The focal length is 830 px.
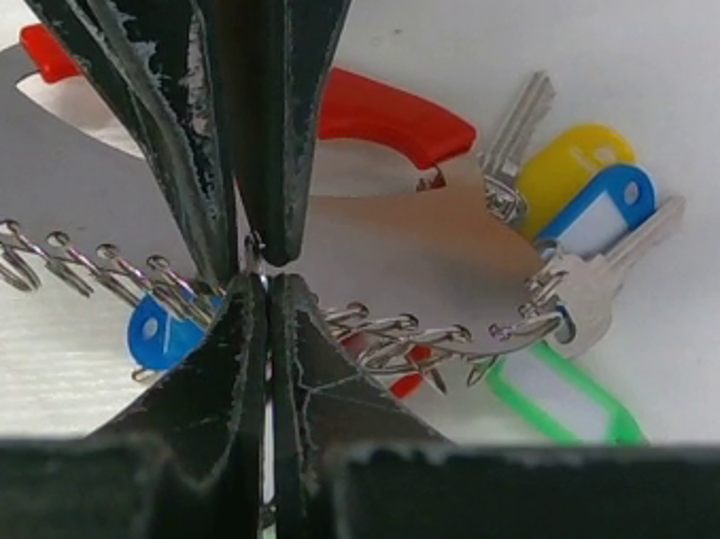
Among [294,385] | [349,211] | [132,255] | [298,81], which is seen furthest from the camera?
[349,211]

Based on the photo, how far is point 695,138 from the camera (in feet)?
0.734

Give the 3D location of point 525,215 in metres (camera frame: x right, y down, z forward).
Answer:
(0.042, -0.014, 0.216)

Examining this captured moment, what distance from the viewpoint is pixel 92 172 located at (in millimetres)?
166

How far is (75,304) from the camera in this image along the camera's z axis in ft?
0.689

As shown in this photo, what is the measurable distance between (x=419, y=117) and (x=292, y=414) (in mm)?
133

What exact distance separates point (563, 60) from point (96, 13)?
15.6 centimetres

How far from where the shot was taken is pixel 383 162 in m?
0.217

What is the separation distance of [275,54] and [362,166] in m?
0.105

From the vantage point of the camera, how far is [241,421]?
83 mm

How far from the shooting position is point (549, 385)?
21.5 centimetres

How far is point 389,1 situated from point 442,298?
9.7 cm

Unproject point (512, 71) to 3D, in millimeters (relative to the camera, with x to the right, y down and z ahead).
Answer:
(41, -53, 223)

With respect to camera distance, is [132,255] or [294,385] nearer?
[294,385]

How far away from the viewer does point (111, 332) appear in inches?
8.26

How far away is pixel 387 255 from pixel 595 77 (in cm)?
9.2

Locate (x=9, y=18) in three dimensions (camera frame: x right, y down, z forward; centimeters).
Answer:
(-9.7, -7.0, 21.7)

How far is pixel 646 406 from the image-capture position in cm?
21.6

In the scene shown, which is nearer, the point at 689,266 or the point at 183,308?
the point at 183,308

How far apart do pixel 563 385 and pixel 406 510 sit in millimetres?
189

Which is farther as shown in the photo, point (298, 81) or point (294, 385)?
point (298, 81)

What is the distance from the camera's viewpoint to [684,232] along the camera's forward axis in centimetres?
22.1

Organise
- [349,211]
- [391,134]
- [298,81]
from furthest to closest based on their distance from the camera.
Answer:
[391,134] > [349,211] > [298,81]
